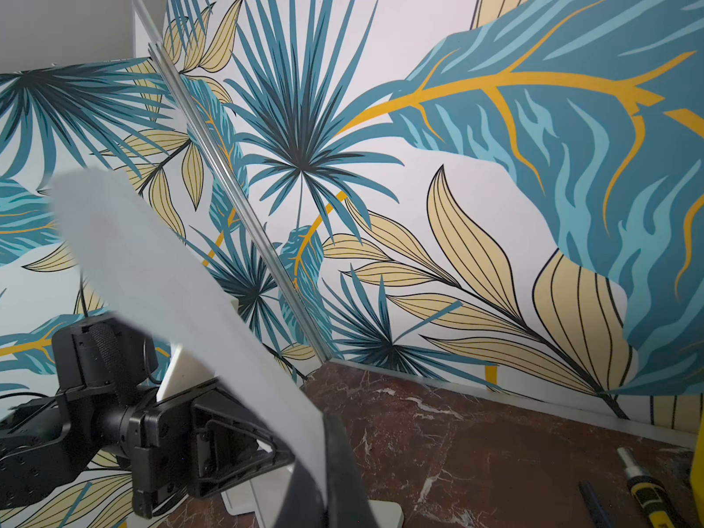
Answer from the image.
[INFO] measured depth of the surface at (41,188): 57.2 cm
[INFO] range to the surface at (424,504): 39.4 cm
[INFO] nearest pick (the surface at (444,72), the surface at (474,309)): the surface at (444,72)
[INFO] estimated depth of the surface at (397,212): 49.9 cm
[INFO] sensor-to-surface at (529,469) distance: 37.9 cm
